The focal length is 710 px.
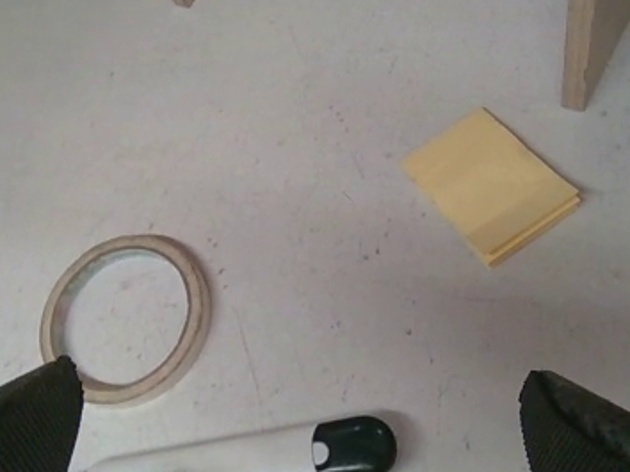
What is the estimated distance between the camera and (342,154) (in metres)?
0.38

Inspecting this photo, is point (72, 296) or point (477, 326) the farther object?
point (72, 296)

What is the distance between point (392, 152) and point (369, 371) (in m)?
0.12

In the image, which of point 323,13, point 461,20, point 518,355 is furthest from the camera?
point 323,13

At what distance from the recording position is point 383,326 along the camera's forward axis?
326 mm

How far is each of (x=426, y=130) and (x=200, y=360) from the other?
16.4 centimetres

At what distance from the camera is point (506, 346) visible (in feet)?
1.01

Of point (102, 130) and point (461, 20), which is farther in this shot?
point (102, 130)

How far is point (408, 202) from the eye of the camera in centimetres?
35.3

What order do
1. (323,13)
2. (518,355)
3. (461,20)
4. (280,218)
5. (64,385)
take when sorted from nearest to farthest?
(64,385)
(518,355)
(280,218)
(461,20)
(323,13)

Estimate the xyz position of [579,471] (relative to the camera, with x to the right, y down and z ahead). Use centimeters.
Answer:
(4.5, 4.0, 11.6)

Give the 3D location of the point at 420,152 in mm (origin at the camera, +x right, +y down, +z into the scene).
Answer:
(53, -42, 362)

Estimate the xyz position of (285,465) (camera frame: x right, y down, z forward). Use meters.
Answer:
(-0.012, 0.097, 0.291)

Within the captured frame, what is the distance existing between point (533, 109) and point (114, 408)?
0.26m

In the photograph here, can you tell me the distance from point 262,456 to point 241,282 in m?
0.10

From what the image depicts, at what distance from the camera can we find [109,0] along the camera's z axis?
1.592ft

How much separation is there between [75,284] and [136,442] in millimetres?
98

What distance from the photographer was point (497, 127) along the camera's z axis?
35.3cm

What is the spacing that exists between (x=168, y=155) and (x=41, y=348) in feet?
0.42

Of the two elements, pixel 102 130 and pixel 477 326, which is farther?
pixel 102 130

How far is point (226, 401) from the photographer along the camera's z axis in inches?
12.98

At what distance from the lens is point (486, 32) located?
389 millimetres

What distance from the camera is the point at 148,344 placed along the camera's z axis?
1.162 feet
